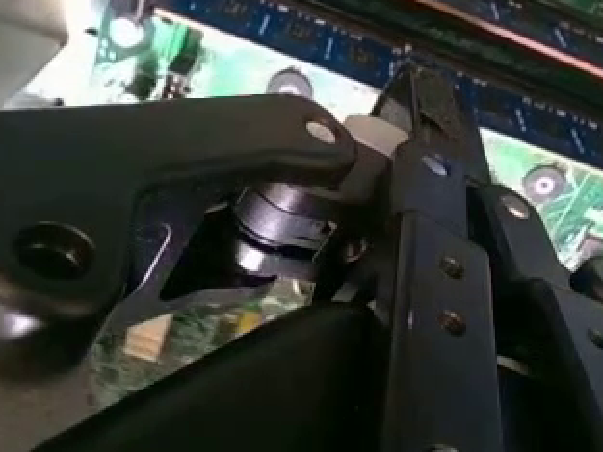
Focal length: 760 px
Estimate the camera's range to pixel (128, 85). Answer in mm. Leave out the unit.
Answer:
203
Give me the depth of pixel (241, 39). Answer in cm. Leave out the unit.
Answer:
15.9
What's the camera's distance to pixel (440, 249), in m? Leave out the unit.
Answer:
0.093
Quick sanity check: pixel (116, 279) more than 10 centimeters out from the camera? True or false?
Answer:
False
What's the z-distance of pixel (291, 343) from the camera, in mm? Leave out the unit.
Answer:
80
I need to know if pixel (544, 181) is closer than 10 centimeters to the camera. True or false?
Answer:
False
